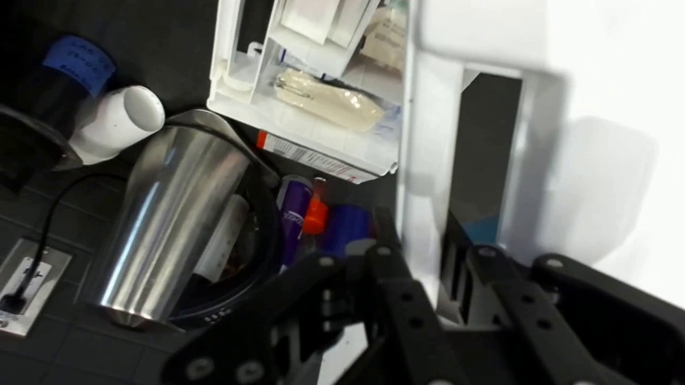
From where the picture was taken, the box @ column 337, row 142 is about 42.6 centimeters away.
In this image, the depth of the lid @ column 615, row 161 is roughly 12.6 centimeters.
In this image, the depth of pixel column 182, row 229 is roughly 42.5 centimeters.
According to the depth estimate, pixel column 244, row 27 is 36.0 centimeters from the camera.
